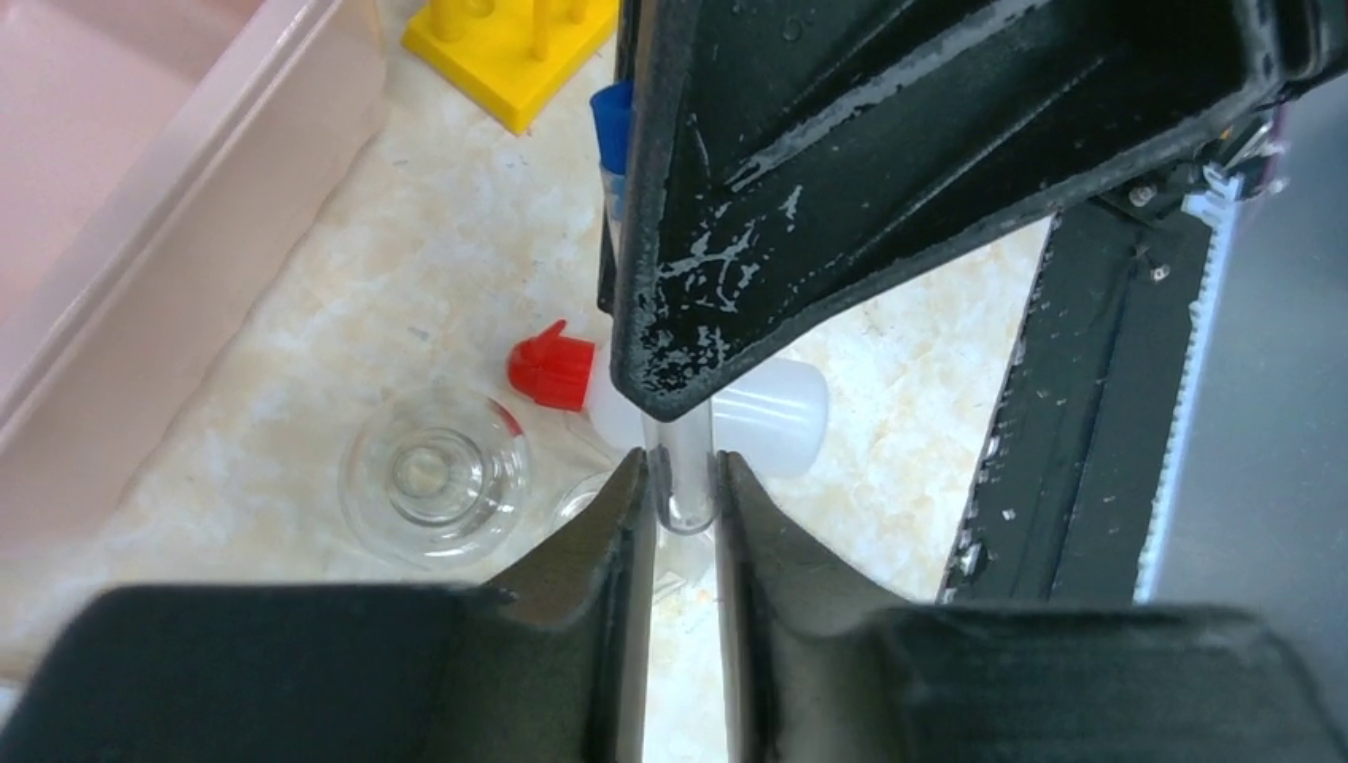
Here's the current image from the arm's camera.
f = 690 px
Input: Not the length, the width: how wide is the cap @ (549, 361)?
1) 140mm
2) 90mm
3) 58mm
4) 37mm
Output: 4
Input: In three-dimensional space, how far apart are the cap @ (549, 361) and the white squeeze bottle @ (770, 412)?
1) 72mm
2) 50mm
3) 104mm
Output: 3
